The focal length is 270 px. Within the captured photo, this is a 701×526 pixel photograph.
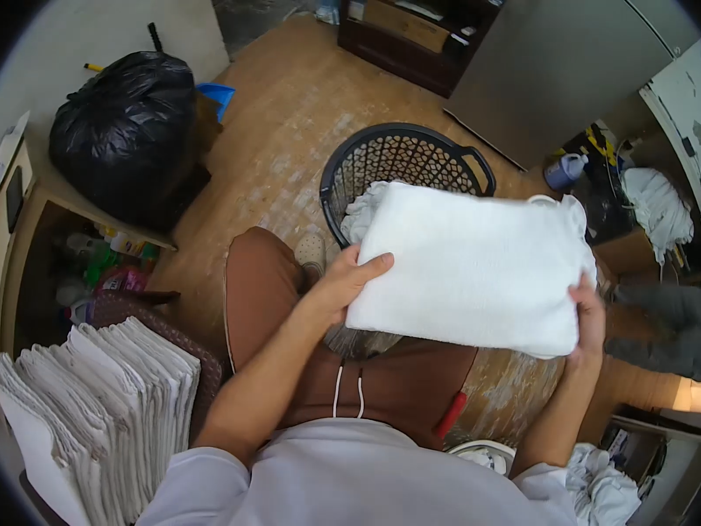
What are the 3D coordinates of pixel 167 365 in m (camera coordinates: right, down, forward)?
(-0.330, 0.181, 0.373)

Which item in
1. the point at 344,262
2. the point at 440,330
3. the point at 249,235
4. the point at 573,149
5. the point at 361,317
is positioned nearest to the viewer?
the point at 440,330

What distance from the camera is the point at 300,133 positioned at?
1.032 metres

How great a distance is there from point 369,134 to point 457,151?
258 millimetres

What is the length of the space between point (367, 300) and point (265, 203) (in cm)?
77.9

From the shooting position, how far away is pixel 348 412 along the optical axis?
0.388 m

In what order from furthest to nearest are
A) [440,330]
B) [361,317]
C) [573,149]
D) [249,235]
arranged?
1. [573,149]
2. [249,235]
3. [361,317]
4. [440,330]

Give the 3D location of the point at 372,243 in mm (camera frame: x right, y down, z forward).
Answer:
(29, -26, 357)

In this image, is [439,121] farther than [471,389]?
Yes

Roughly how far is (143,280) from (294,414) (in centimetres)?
93.4

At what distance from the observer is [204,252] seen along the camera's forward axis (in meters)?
0.940

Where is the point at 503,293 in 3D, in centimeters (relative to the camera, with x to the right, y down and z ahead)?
(18.1, 3.5, 27.9)

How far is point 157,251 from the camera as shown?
863 millimetres

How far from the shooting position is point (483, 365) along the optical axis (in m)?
0.943

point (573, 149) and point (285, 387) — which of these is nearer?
point (285, 387)

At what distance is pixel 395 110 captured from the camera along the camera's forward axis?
3.611 feet

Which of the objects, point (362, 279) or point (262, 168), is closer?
point (362, 279)

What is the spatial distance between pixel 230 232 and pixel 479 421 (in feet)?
4.204

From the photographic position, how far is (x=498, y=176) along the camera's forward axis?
109.9 centimetres

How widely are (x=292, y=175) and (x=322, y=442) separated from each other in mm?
946

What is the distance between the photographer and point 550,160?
3.343 ft

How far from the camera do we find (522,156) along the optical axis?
1052 mm

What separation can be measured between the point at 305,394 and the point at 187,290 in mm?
787
